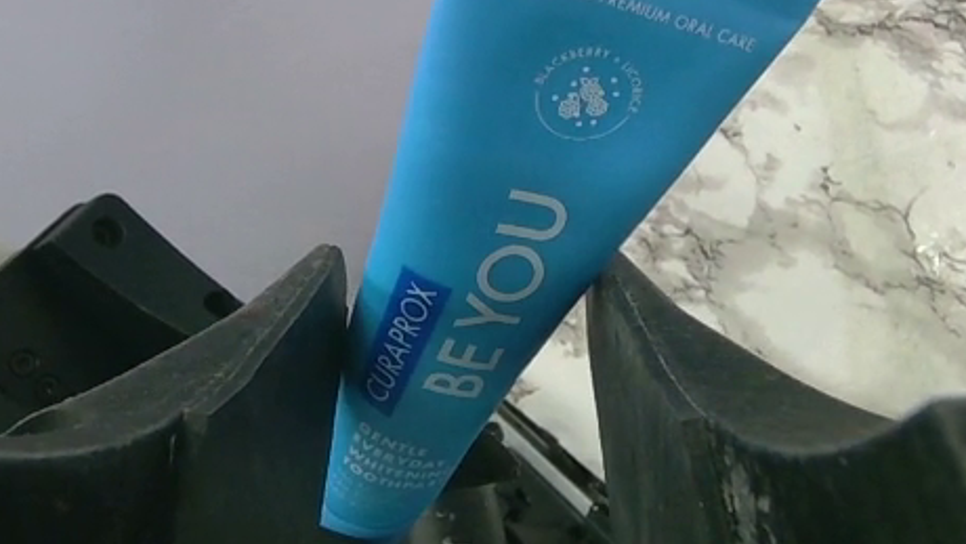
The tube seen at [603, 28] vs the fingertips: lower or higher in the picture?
higher

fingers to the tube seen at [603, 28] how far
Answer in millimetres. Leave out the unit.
66

